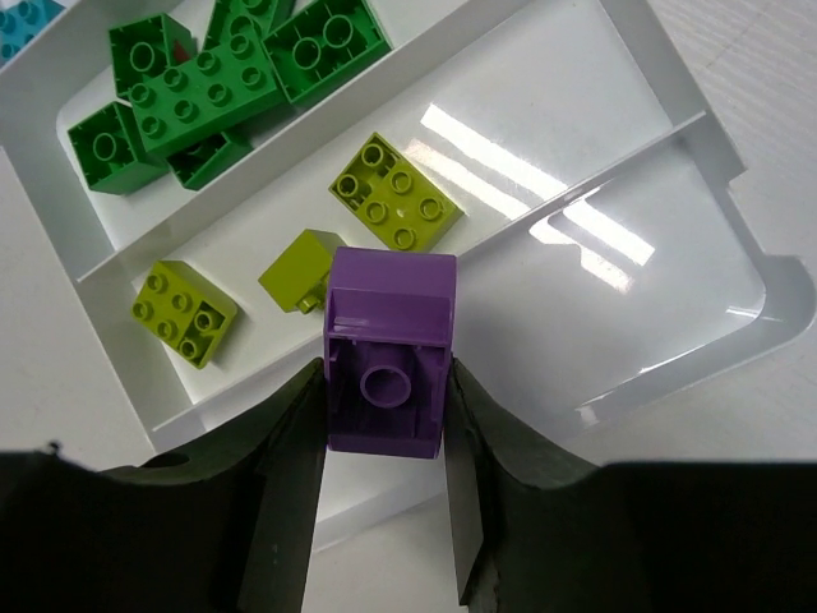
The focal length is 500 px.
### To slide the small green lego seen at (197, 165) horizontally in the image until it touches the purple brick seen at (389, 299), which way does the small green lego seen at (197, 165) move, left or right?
right

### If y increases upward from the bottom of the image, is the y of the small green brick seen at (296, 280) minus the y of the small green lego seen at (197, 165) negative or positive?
negative

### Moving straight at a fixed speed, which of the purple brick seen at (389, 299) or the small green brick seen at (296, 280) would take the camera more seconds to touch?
the small green brick

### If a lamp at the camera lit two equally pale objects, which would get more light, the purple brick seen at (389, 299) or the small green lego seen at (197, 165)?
the purple brick

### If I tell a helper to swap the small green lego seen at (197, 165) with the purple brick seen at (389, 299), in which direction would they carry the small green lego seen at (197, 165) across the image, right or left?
right

